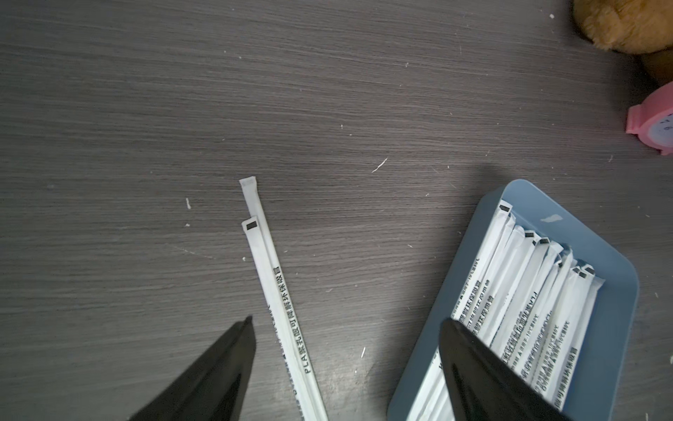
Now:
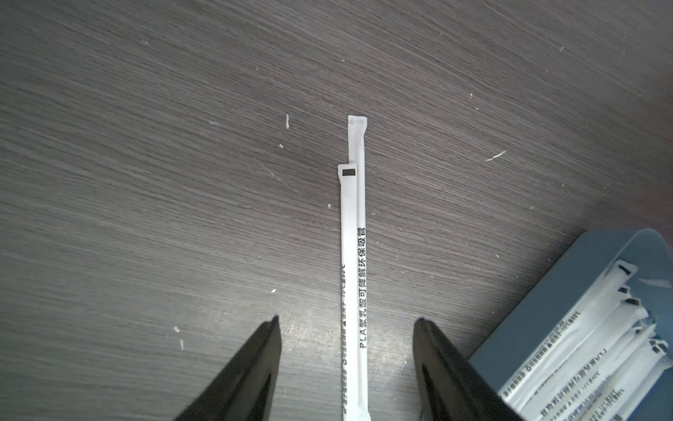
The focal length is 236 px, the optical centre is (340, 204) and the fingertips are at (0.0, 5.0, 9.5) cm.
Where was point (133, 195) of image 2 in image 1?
[64, 313]
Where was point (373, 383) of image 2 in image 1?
[331, 403]
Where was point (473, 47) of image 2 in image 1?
[330, 90]
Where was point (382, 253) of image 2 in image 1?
[304, 282]
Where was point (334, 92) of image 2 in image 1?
[222, 166]
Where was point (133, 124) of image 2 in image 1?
[54, 254]
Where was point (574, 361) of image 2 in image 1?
[510, 313]
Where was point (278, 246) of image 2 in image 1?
[206, 310]
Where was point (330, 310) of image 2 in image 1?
[270, 350]
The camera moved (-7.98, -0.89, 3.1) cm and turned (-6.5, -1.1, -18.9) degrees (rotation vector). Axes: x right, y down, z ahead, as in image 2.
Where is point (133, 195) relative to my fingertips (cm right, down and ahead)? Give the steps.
Match in image 1: (64, 313)
Lens distortion: small
With the camera's turn undone = (64, 313) rotated by (6.5, 1.1, 18.9) degrees = (65, 192)
Disparity in x = 65 - 133 = -68 px
Pixels from centre = 65 - 340 = -275 px
Depth = (focal length * move right - pixels from centre * move ahead) / disparity = (236 * (-7.98) - (-275) * 3.1) / (-68) = (-1883.28 - (-852.5)) / (-68) = -1030.78 / (-68) = 15.2 cm
Right of the camera ≈ -13.5 cm
Down from the camera ≈ -0.5 cm
Offset = (right, down, depth) - fingertips = (-13.5, -0.5, 15.2) - (0.0, 5.0, 9.5) = (-13.5, -5.5, 5.7) cm
Between the fingers? no
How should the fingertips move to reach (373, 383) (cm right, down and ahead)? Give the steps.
Match in image 1: (331, 403)
Lens distortion: small
With the camera's turn undone = (331, 403) rotated by (6.5, 1.1, 18.9) degrees = (281, 350)
Disparity in x = 281 - 373 = -92 px
Pixels from centre = 281 - 340 = -59 px
Depth = (focal length * move right - pixels from centre * move ahead) / disparity = (236 * (-7.98) - (-59) * 3.1) / (-92) = (-1883.28 - (-182.9)) / (-92) = -1700.38 / (-92) = 18.5 cm
Right of the camera ≈ 2.6 cm
Down from the camera ≈ 13.3 cm
Offset = (right, down, depth) - fingertips = (2.6, 13.3, 18.5) - (0.0, 5.0, 9.5) = (2.6, 8.3, 9.0) cm
Between the fingers? no
